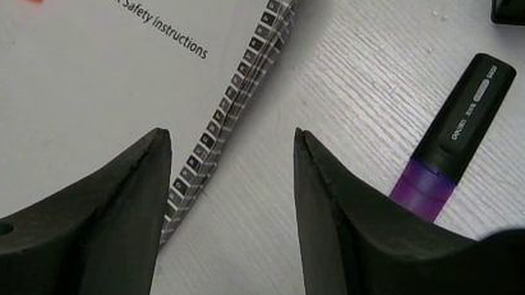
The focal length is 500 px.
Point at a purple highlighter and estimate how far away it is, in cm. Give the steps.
Pixel: (443, 155)
Edge pixels: (433, 123), (476, 147)
Size in the image = √((476 − 433)² + (147 − 123)²) = 49 px
Actual size ≈ 2.5 cm
Depth = focal length × actual size ÷ size in the image = 500 × 2.5 ÷ 49 = 25.5 cm
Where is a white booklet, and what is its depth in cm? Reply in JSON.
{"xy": [162, 28], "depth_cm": 32.7}
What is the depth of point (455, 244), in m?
0.069
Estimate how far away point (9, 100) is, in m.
0.350
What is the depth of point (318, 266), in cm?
9.6
